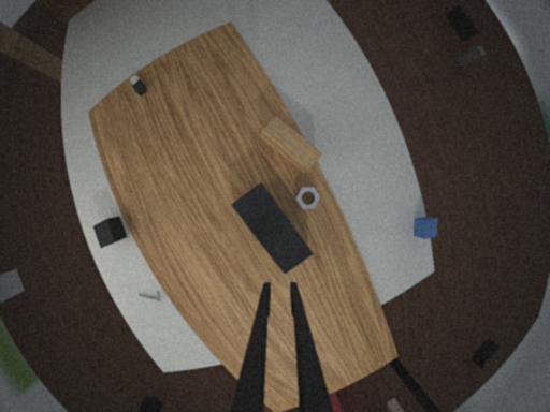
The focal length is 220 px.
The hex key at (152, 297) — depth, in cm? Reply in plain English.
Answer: I'd estimate 26.3 cm.
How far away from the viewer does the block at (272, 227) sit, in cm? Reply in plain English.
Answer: 23.6 cm.
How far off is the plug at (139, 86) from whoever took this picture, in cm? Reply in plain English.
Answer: It's roughly 23.0 cm from the lens.
